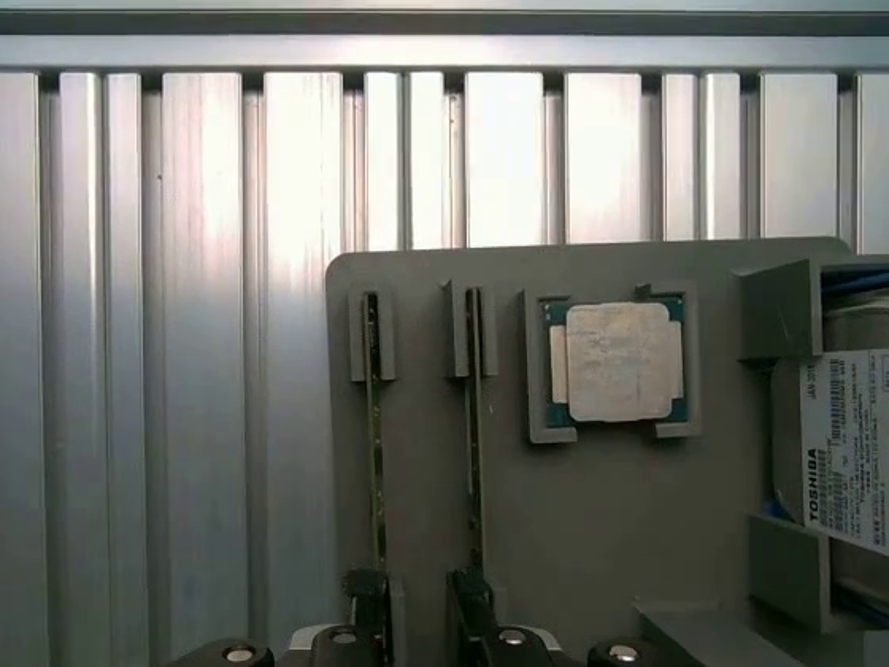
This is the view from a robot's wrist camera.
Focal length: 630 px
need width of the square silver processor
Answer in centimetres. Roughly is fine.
5cm
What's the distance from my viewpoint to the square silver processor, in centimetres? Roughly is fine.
23cm
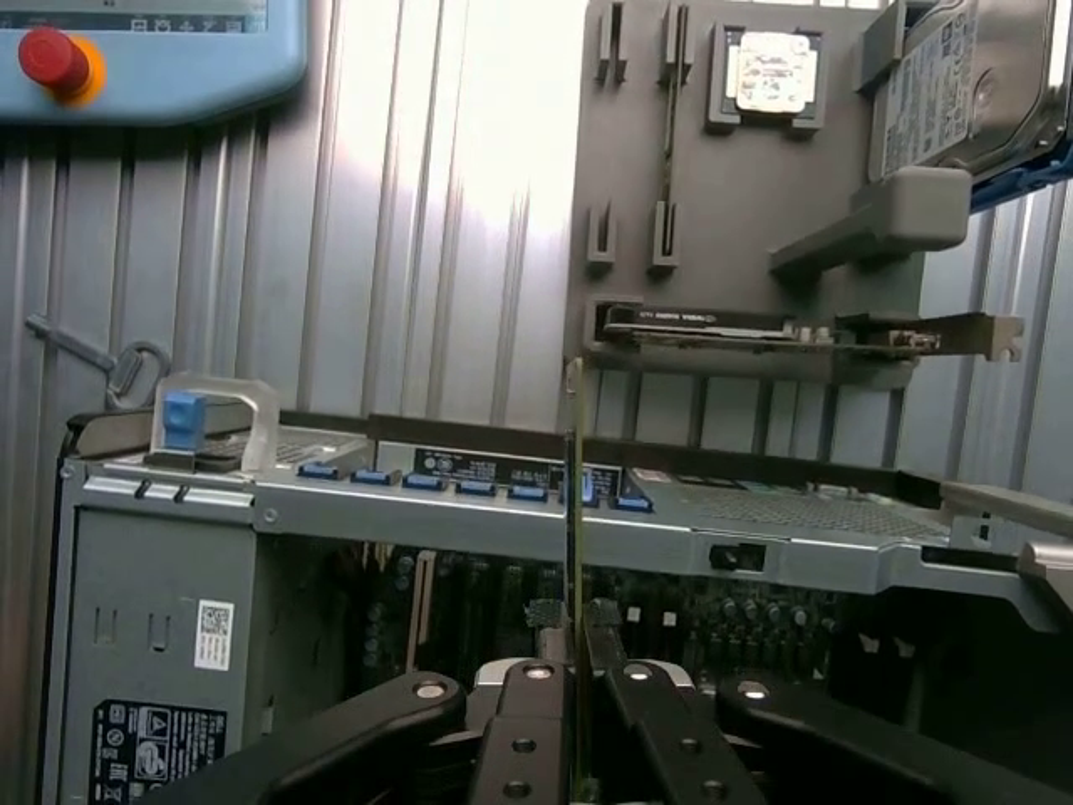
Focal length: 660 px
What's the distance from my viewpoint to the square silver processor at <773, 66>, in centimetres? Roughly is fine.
37cm
